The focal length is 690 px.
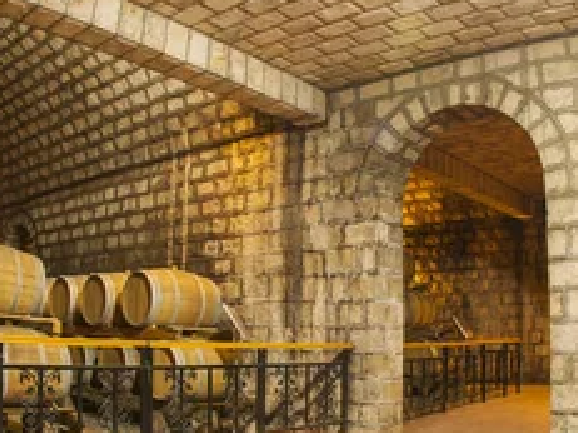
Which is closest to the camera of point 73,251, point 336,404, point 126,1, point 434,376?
point 126,1

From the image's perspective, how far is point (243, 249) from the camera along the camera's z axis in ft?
30.8

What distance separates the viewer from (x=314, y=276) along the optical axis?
849cm

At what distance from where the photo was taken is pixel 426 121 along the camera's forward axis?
7.85 m

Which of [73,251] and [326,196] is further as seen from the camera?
[73,251]

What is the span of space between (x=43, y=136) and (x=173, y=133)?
3.68 metres

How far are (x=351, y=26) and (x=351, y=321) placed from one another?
3.39 metres

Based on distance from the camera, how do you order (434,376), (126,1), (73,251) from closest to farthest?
1. (126,1)
2. (434,376)
3. (73,251)

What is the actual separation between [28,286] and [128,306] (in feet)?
4.10

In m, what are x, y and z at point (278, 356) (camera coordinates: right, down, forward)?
(-0.08, 1.77, 8.74)

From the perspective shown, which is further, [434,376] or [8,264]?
[434,376]

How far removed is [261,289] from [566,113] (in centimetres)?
436

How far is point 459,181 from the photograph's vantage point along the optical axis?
12.0 m

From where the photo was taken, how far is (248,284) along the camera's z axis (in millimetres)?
9187

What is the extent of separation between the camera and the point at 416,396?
11333 millimetres

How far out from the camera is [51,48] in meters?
10.8

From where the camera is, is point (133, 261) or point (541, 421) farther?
point (133, 261)

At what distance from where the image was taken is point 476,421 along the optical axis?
8.75 metres

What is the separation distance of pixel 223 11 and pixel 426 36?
205 centimetres

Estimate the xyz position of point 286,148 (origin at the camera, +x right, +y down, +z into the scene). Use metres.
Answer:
(0.02, -0.87, 9.02)

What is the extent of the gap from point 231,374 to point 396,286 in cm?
216

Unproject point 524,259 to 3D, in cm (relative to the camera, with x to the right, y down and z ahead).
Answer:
(529, 96, 1482)

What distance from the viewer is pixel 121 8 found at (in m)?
6.66
